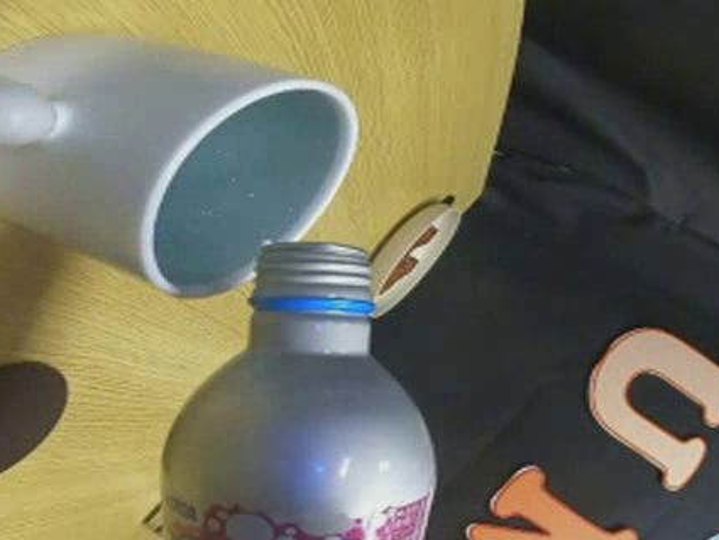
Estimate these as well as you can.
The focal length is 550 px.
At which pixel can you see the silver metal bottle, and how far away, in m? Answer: [296, 530], 0.093 m
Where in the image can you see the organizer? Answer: not in the image
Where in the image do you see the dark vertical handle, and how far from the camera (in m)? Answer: no dark vertical handle in this image
